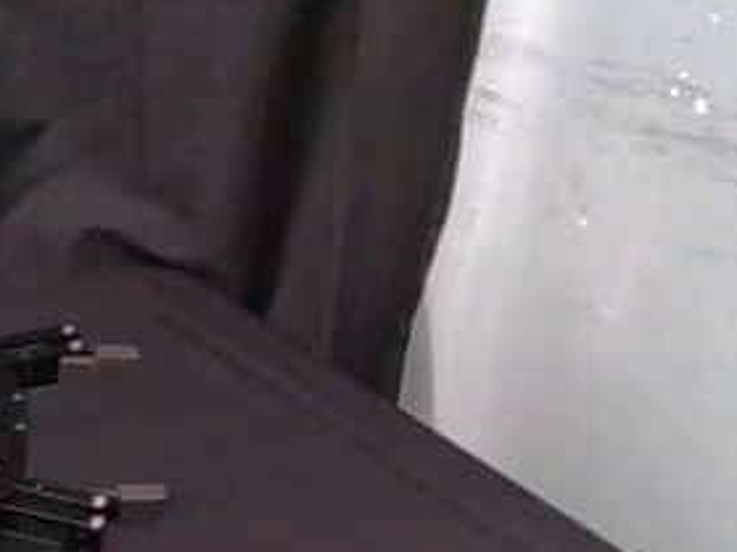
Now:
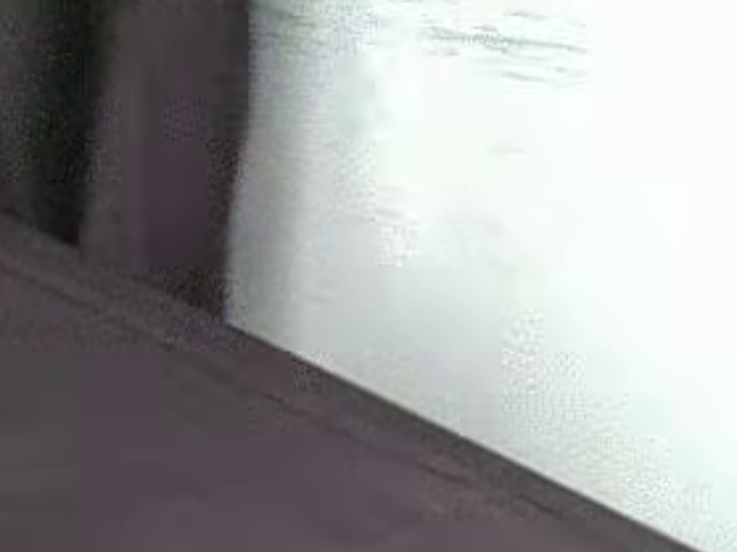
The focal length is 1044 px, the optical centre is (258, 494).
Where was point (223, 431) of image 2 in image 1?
[415, 547]
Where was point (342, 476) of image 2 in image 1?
out of view
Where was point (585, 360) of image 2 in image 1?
out of view
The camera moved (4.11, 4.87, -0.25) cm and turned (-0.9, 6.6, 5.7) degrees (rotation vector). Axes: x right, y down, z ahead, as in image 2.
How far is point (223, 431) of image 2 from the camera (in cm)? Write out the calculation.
Match in image 1: (415, 547)
Lens distortion: small
Corrected for the turn = (415, 547) rotated by (0.9, -6.6, -5.7) degrees = (297, 520)
Disparity in y = 520 - 431 = 89 px
Pixels from centre = 520 - 494 = 26 px
Depth = (focal length × move down - pixels from centre × move ahead) / disparity = (1044 × 4.87 - 26 × (-0.25)) / 89 = (5084.28 - (-6.5)) / 89 = 5090.78 / 89 = 57.2 cm
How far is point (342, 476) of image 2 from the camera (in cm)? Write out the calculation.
Match in image 1: out of view, so can't triangulate
Estimated depth ≈ 53.7 cm
